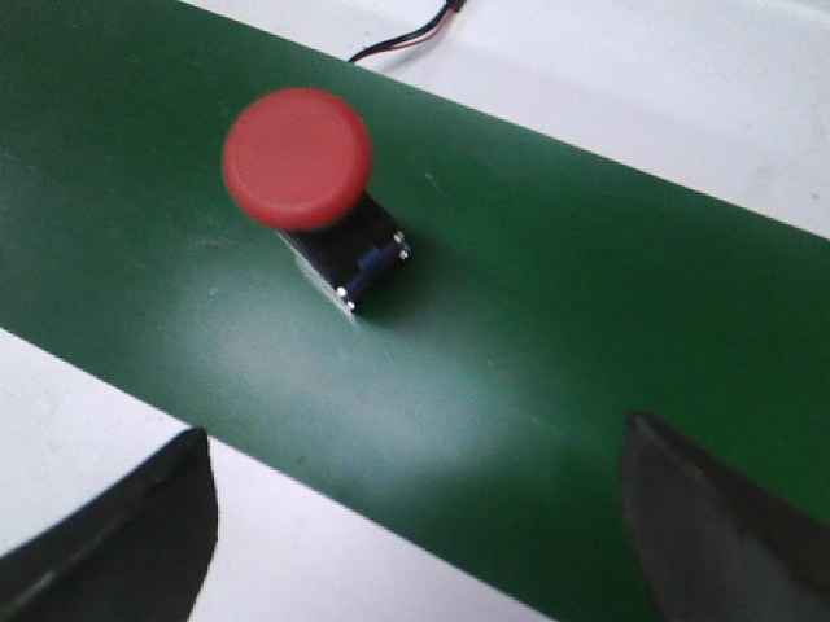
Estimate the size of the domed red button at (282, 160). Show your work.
True size ≈ 3.4 cm
Edges: (223, 160), (370, 160)
Size in the image = 370 - 223 = 147 px
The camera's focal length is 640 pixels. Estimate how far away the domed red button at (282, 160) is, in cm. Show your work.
Distance = focal length · true size / size in the image = 640 · 3.4 / 147 = 14.8 cm
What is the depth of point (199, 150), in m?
0.246
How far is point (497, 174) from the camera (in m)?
0.234
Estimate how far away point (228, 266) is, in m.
0.231
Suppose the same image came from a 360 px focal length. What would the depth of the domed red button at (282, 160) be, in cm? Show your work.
Distance = focal length · true size / size in the image = 360 · 3.4 / 147 = 8.3 cm
